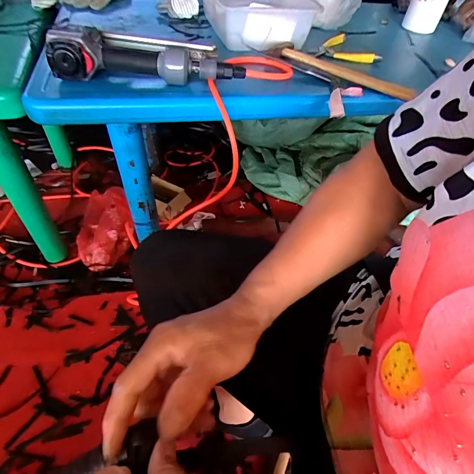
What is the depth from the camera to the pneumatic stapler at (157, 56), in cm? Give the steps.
Opposite edges: (45, 55), (244, 68)
Real size across the view ≈ 31.0 cm
Size in the image = √((244 − 45)² + (68 − 55)²) = 199 px
Focal length ≈ 320 px
Depth = focal length × real size ÷ size in the image = 320 × 31.0 ÷ 199 = 49.8 cm
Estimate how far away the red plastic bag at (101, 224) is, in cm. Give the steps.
Opposite edges: (118, 187), (92, 271)
Real size across the view ≈ 24.6 cm
Size in the image = √((118 − 92)² + (271 − 187)²) = 88 px
Depth = focal length × real size ÷ size in the image = 320 × 24.6 ÷ 88 = 89.5 cm
